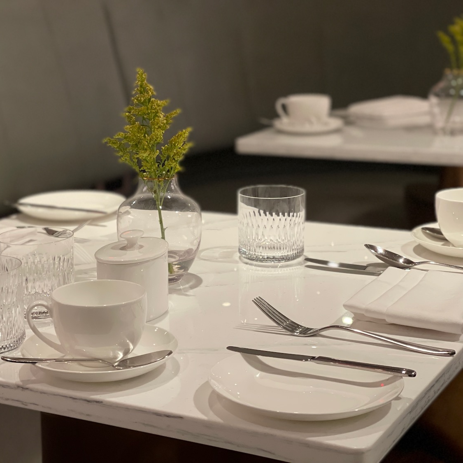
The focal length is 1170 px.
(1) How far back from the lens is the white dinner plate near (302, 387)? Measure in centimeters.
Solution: 97.7
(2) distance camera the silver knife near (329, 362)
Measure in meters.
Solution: 0.996
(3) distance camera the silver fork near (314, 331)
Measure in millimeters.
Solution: 1088
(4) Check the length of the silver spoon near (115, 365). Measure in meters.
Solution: 0.145
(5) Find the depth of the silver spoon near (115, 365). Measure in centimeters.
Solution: 100.2
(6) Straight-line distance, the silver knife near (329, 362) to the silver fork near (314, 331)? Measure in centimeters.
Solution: 9.4
